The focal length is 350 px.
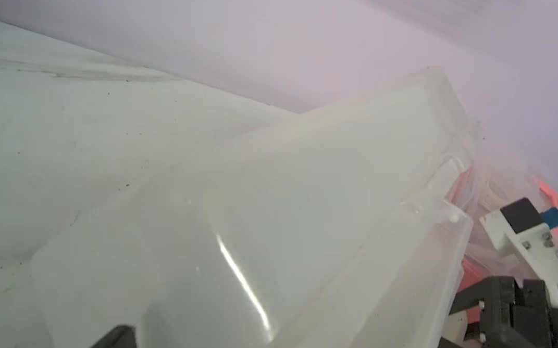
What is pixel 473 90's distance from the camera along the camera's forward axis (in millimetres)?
595

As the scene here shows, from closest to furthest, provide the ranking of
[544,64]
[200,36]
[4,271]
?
[4,271] → [200,36] → [544,64]

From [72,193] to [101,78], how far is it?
0.187 meters

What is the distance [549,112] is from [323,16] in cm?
50.7

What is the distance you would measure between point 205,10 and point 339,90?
0.785ft

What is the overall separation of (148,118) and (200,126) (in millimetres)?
62

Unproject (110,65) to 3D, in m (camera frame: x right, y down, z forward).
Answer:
(-0.223, -0.138, 0.490)

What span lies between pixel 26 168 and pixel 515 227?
0.442 metres

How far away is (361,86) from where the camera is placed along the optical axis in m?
0.579

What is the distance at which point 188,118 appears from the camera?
18.67 inches

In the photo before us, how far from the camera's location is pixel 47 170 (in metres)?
0.345

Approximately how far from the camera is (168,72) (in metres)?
0.553

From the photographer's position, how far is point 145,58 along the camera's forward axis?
53.6 centimetres

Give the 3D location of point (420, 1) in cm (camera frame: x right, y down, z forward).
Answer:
(21.6, -24.6, 49.6)

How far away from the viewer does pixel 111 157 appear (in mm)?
381

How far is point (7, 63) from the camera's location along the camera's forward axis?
1.388 feet

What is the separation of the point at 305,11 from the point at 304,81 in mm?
106

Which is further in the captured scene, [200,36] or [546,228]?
[200,36]

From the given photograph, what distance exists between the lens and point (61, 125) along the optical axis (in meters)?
0.387

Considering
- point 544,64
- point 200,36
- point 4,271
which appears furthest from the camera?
point 544,64

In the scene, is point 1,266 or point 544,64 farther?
point 544,64

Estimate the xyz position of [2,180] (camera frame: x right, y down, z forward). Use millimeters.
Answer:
(-230, 4, 324)

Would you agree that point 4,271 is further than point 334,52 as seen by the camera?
No
